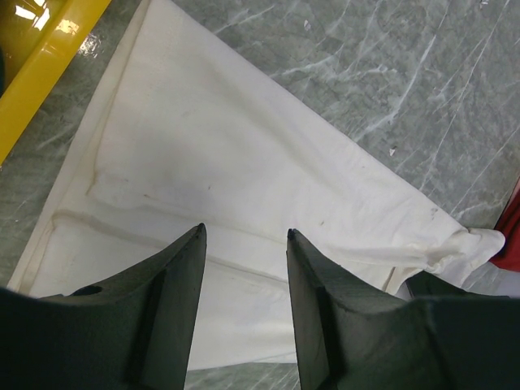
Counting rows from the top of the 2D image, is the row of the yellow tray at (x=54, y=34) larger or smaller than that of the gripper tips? smaller
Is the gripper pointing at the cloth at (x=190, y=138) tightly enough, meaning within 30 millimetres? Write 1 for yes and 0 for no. 0
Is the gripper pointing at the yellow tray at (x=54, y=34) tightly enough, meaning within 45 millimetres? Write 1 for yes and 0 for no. 0
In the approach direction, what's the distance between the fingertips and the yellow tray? 48 millimetres
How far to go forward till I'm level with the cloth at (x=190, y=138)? 98 millimetres
